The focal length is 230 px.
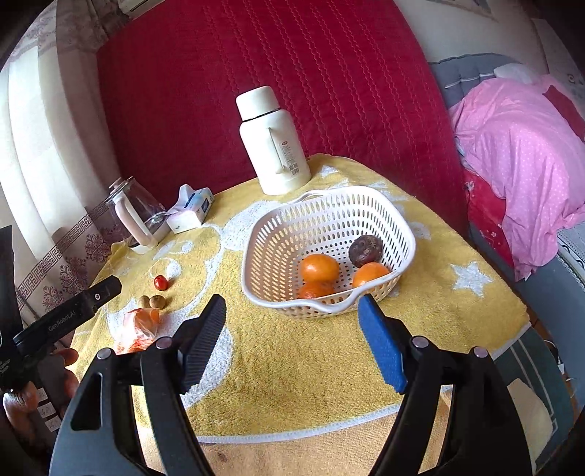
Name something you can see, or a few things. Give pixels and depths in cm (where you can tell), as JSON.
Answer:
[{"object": "basket", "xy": [398, 227], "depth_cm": 20.8}, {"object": "pink bedcover", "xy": [519, 154]}]

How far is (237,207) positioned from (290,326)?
0.366m

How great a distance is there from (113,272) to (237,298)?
47.7cm

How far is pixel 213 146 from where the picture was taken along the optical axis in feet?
3.091

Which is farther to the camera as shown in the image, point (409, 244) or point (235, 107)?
point (235, 107)

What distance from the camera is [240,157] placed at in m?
0.963

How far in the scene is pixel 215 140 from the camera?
929 millimetres

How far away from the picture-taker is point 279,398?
0.167 m

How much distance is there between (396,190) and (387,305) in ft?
0.838

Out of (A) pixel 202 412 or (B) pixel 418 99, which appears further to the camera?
(B) pixel 418 99

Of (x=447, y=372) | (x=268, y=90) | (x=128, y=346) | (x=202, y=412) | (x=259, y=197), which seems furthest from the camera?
(x=259, y=197)

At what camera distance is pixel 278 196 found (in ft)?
1.628

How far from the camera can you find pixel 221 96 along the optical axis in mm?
848

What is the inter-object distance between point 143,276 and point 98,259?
564mm

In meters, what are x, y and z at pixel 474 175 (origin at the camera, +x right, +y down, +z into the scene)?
(0.991, -0.347, 0.870)

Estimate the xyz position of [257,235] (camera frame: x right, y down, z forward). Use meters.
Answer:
(-0.040, -0.006, 0.275)

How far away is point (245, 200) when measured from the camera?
0.545 m

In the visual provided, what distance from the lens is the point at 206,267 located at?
14.75 inches
